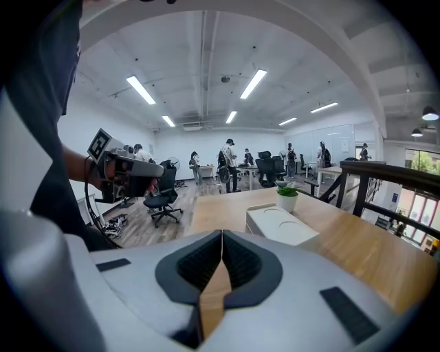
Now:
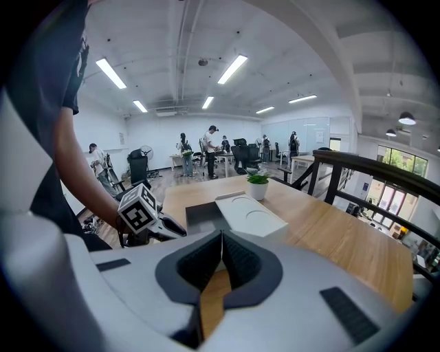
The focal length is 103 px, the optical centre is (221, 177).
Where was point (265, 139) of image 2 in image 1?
[291, 151]
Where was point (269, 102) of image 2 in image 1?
[291, 113]
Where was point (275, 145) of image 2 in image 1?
[300, 157]
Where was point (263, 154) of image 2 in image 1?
[288, 166]
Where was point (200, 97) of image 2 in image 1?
[224, 112]
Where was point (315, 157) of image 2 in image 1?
[343, 169]
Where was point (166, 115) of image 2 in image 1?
[192, 130]
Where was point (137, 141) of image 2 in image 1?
[165, 152]
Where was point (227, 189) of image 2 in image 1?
[255, 201]
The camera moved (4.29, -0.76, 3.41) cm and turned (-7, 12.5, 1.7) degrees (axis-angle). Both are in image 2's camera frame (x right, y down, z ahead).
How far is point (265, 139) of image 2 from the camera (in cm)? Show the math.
In image 1: (291, 151)
Lens distortion: too large to triangulate
Depth ≈ 456.4 cm
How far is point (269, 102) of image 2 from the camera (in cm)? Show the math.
In image 1: (291, 113)
Lens distortion: too large to triangulate
Depth ≈ 481.6 cm
